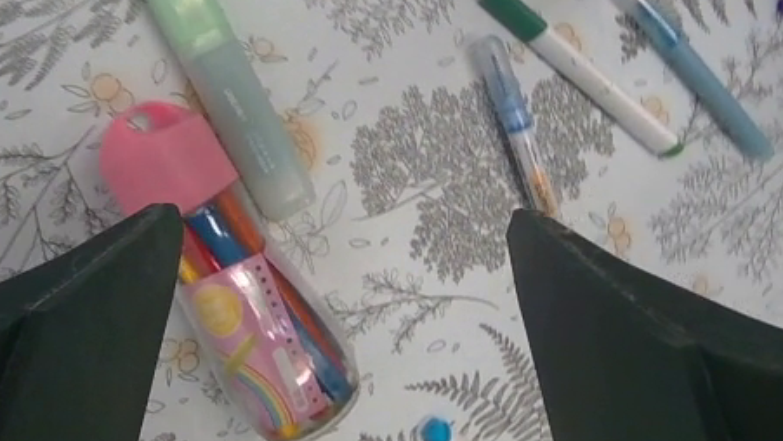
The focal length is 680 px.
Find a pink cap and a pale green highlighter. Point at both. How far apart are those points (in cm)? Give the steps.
Pink cap: pixel (167, 158), depth ≈ 23.3 cm
Pale green highlighter: pixel (221, 73), depth ≈ 26.0 cm
Difference in the image plane ≈ 3.4 cm
Depth difference = 26.0 − 23.3 = 2.7 cm
Straight-line distance = √(difference in the image plane² + depth difference²) = √(3.4² + 2.7²) = 4.3 cm
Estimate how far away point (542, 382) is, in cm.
12.9
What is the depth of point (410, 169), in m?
0.298
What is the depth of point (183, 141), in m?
0.236
